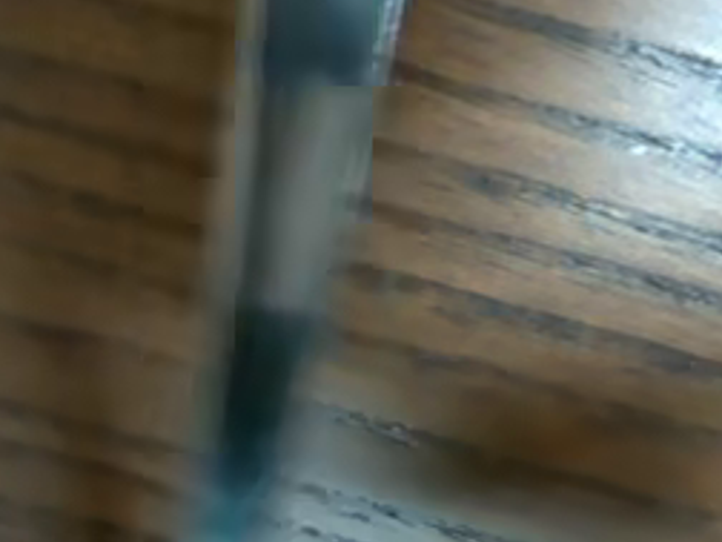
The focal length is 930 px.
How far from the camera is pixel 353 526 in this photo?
0.297 feet

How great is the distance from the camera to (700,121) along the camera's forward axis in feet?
0.248

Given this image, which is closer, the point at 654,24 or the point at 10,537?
the point at 654,24

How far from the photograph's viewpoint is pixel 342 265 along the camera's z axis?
0.083 metres

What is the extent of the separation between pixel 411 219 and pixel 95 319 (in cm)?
3.0

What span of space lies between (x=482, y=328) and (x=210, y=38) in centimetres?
3.4

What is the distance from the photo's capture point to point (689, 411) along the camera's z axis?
8.3 centimetres

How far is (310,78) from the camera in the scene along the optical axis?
7.8cm

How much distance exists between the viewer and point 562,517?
0.088 meters

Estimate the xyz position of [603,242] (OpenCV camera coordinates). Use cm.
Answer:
(2.1, -0.2, 8.0)

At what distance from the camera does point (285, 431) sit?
0.088 metres

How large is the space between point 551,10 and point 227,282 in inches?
1.42

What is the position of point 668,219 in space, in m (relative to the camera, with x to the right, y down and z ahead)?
(0.026, -0.004, 0.078)

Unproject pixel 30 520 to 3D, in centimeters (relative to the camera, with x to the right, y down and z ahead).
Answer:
(-3.3, 2.5, 9.4)

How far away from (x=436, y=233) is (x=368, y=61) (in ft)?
0.051

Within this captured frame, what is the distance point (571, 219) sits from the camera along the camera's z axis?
0.079 metres

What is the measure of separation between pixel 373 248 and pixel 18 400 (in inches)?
1.47

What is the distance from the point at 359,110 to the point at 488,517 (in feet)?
0.133

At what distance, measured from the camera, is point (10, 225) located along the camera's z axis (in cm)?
8.5
